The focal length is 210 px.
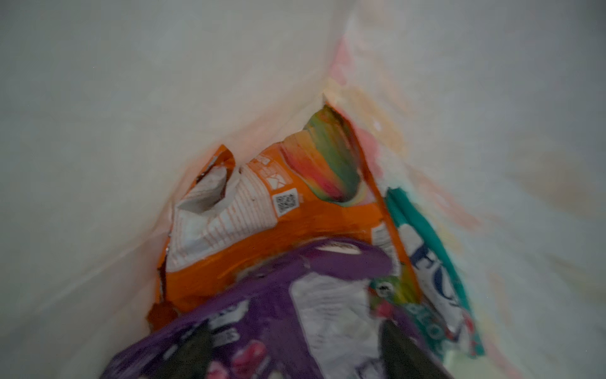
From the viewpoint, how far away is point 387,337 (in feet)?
0.275

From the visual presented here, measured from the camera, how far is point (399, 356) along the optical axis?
0.075m

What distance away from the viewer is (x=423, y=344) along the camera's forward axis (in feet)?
0.448

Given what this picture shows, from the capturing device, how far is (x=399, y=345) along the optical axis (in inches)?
2.96

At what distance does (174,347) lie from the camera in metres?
0.090

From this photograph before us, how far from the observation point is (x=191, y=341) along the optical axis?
7.8cm

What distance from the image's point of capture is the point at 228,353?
0.095 m

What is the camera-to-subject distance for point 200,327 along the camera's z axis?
0.090m
